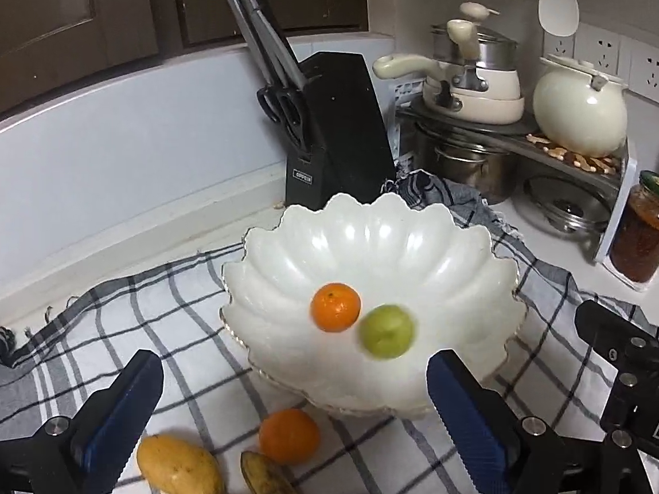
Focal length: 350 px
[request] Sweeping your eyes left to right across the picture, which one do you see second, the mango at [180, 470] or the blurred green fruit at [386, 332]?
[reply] The blurred green fruit.
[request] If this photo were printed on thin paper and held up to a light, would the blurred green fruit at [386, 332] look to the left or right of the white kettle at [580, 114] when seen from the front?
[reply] Left.
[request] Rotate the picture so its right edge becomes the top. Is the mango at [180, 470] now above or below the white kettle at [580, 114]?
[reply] Below.
